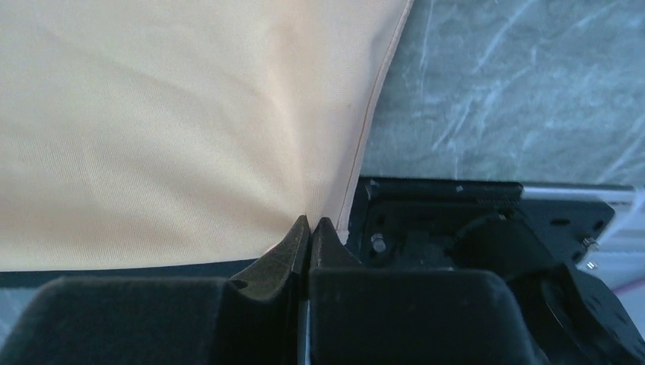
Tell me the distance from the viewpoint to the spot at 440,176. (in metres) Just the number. 0.24
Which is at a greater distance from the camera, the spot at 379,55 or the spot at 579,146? spot at 579,146
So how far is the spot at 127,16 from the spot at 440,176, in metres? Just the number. 0.22
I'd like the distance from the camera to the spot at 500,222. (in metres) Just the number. 0.24
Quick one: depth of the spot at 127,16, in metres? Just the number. 0.17
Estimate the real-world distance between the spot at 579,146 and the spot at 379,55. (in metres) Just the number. 0.17
